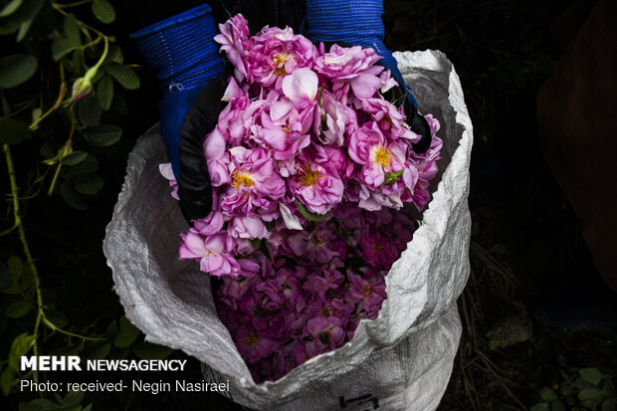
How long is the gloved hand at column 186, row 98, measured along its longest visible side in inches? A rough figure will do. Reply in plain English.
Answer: Around 9 inches, longest side.
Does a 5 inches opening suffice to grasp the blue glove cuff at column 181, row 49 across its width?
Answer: yes
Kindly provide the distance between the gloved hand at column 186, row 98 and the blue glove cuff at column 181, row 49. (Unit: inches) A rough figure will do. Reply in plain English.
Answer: Estimated: 2 inches.
